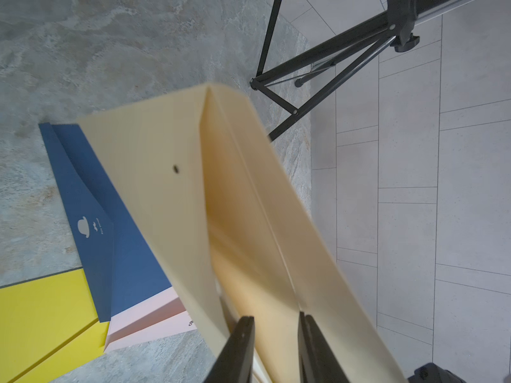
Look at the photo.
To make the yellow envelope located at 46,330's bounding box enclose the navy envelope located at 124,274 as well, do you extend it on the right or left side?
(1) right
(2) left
1

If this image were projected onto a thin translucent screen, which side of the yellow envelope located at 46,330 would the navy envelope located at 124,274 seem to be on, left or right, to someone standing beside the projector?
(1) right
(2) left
1

